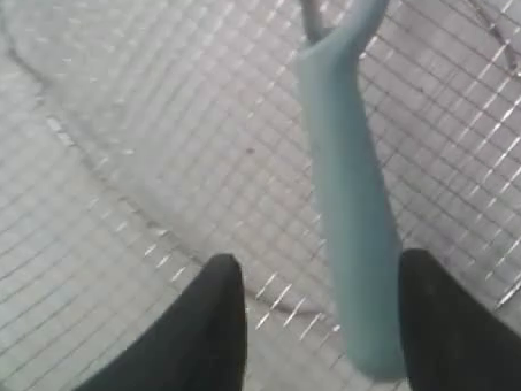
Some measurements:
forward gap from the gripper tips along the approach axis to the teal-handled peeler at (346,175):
3.5 centimetres.
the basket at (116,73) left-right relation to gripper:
Left.
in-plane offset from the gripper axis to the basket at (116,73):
6.7 centimetres left; 3.0 centimetres up.
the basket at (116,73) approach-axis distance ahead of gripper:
9.4 centimetres.
